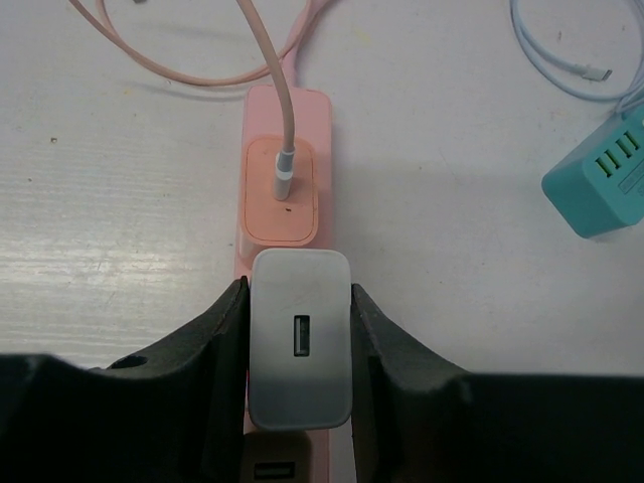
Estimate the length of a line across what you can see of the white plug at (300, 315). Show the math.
Real span ≈ 5.2 cm
Endpoints: (300, 249), (300, 430)
Span in the image = 430 − 249 = 181 px
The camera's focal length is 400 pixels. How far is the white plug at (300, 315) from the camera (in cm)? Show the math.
Distance = focal length × real span ÷ span in the image = 400 × 5.2 ÷ 181 = 11.5 cm
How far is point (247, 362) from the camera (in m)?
0.11
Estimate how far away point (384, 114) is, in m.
0.22
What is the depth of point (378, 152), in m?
0.22
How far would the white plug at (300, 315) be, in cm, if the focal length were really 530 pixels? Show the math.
Distance = focal length × real span ÷ span in the image = 530 × 5.2 ÷ 181 = 15.2 cm
